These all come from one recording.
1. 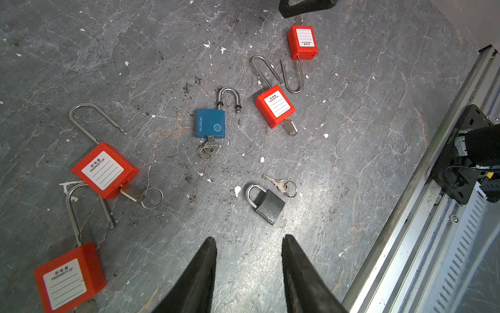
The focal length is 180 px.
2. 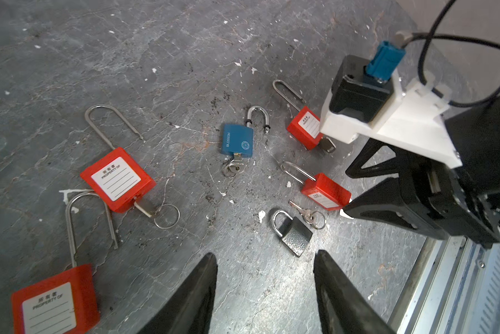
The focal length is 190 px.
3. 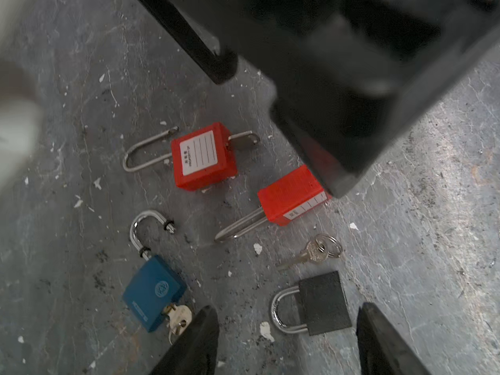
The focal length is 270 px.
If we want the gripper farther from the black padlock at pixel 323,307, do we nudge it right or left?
left
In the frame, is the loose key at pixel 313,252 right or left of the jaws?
right
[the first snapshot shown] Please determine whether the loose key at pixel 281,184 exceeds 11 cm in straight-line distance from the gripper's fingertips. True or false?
true
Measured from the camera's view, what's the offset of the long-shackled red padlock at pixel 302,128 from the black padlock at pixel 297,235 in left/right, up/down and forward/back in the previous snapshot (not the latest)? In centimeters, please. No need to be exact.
right: 1 cm; up: 12 cm; forward: 4 cm
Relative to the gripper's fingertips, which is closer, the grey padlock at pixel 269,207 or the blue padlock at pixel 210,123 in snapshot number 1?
the grey padlock
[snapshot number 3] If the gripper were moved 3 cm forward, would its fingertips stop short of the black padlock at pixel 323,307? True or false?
true
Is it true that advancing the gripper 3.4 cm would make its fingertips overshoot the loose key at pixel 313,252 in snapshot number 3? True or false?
false
